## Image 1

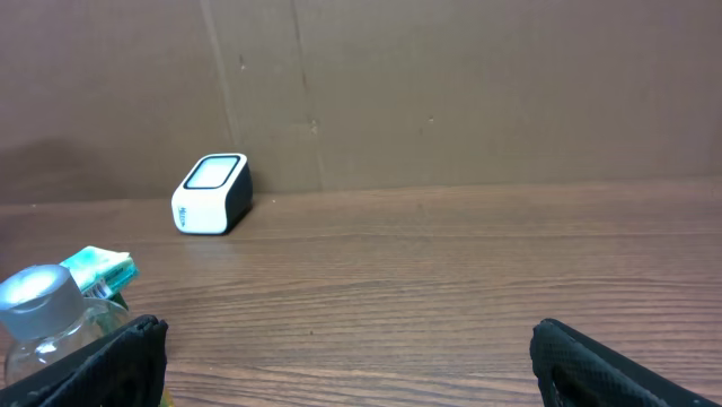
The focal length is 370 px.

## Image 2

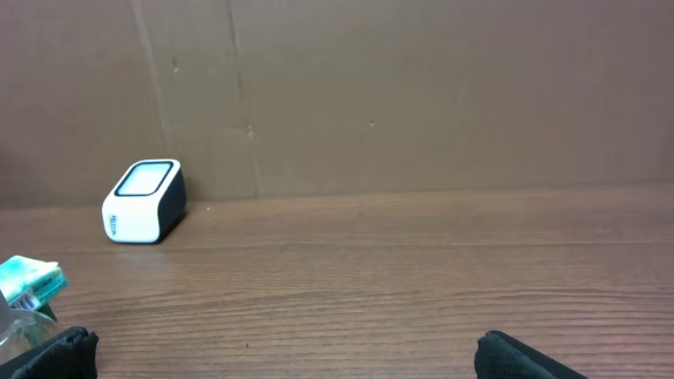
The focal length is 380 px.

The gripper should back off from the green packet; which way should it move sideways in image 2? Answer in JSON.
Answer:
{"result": "right"}
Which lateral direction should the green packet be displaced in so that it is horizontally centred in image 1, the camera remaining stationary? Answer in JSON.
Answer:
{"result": "right"}
